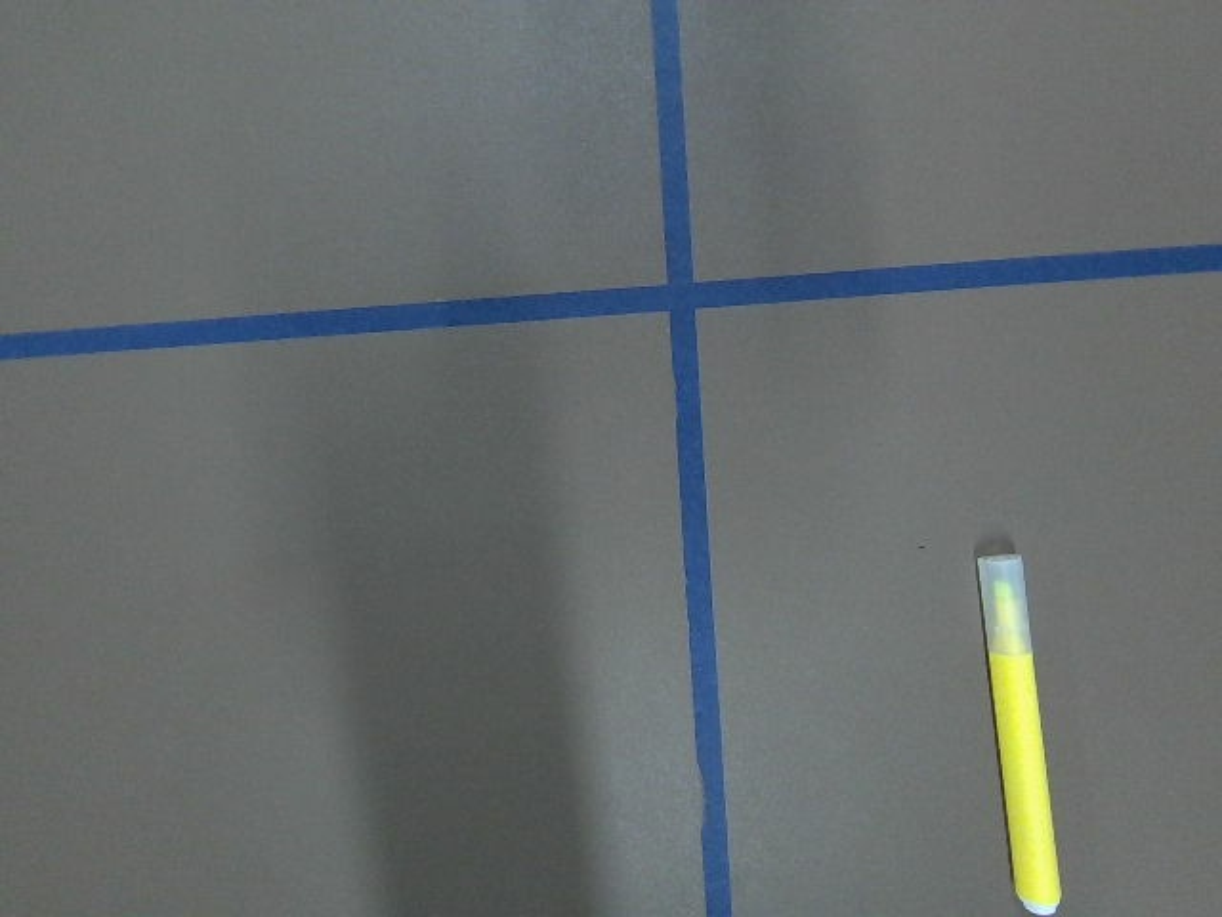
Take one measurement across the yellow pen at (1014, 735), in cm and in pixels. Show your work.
Real size ≈ 1.8 cm
Edge pixels: (995, 738), (1044, 732)
Size in pixels = sqrt((1044 - 995)^2 + (738 - 732)^2) = 49 px
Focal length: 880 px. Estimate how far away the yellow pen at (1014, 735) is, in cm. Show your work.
Distance from the camera = focal length * real size / size in pixels = 880 * 1.8 / 49 = 32.3 cm
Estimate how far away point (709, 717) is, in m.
0.34
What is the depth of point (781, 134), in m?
0.33
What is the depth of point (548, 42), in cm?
33.8
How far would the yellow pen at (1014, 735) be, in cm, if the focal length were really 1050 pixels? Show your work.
Distance from the camera = focal length * real size / size in pixels = 1050 * 1.8 / 49 = 38.6 cm
